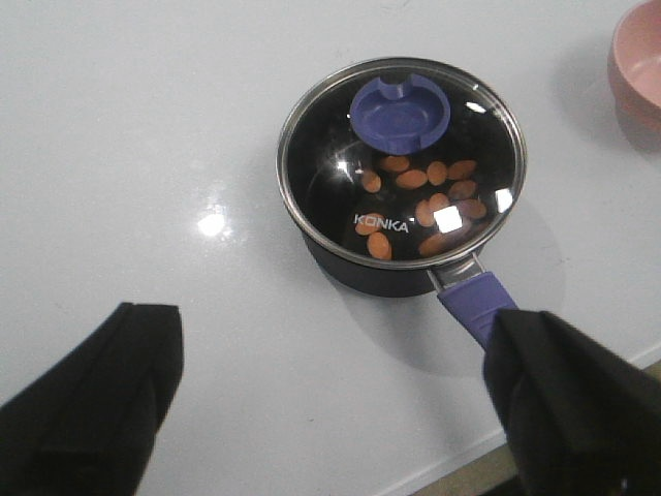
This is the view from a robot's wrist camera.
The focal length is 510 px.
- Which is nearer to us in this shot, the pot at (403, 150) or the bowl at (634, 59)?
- The closer one is the pot.
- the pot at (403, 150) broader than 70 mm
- Yep
